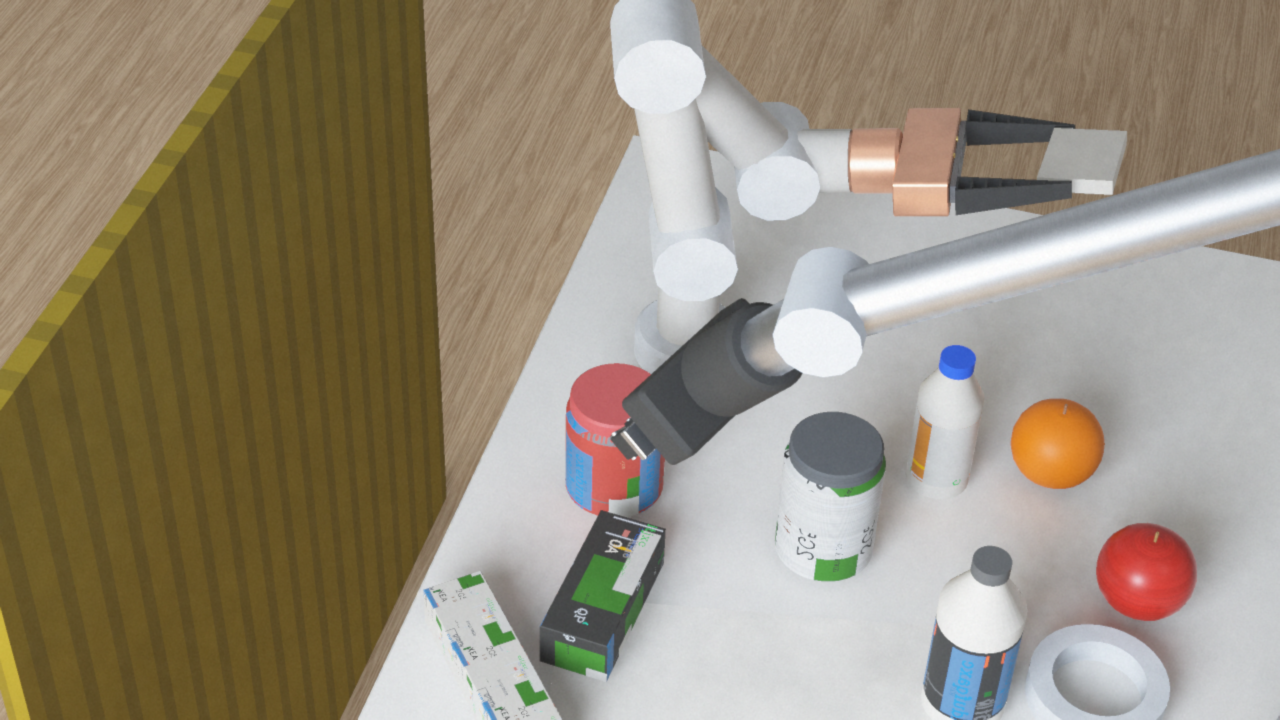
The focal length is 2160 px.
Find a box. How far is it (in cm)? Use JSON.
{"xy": [602, 595], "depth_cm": 175.5}
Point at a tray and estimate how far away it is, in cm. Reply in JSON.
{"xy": [1084, 159], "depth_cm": 188.6}
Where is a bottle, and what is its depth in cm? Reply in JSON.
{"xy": [975, 641], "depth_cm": 164.3}
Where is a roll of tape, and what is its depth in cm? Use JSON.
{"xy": [1100, 650], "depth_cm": 176.9}
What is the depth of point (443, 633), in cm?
173.7
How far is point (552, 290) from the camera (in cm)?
306.8
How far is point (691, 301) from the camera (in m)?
1.95
